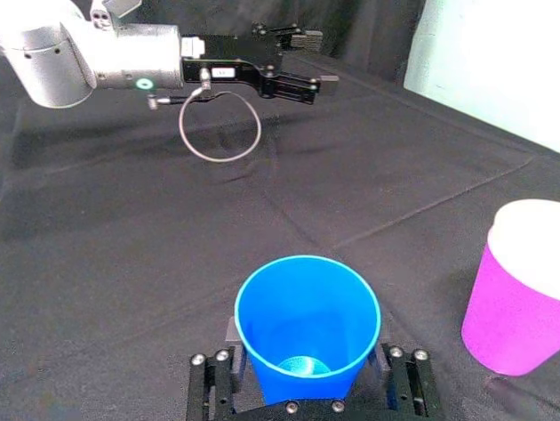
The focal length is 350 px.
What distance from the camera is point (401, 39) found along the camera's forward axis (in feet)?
2.526

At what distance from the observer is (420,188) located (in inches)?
14.49

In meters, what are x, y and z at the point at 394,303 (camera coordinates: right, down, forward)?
(0.083, 0.068, 0.253)

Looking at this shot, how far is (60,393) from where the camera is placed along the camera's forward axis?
20.6 centimetres

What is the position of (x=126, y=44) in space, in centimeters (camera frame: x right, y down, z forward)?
(-13.4, -14.5, 30.7)

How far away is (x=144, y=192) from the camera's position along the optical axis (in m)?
0.372

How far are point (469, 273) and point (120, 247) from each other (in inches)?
11.50

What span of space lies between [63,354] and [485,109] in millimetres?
870

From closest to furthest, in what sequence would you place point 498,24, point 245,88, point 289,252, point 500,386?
point 500,386 < point 289,252 < point 245,88 < point 498,24

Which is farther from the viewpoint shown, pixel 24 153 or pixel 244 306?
pixel 24 153

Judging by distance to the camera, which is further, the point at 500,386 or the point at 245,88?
the point at 245,88

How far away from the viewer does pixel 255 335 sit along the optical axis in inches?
7.04

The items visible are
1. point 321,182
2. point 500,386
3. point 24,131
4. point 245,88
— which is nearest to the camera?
point 500,386

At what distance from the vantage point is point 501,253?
171mm

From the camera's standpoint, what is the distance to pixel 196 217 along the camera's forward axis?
0.337 m

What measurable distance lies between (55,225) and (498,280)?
36.2cm

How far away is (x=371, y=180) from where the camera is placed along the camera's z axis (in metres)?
0.381

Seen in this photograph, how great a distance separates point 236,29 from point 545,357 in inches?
30.02

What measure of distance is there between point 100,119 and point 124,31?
0.851ft

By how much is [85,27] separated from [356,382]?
345 millimetres

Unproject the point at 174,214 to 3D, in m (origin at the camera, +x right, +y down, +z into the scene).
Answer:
(-0.103, 0.004, 0.342)

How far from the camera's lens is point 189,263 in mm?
290
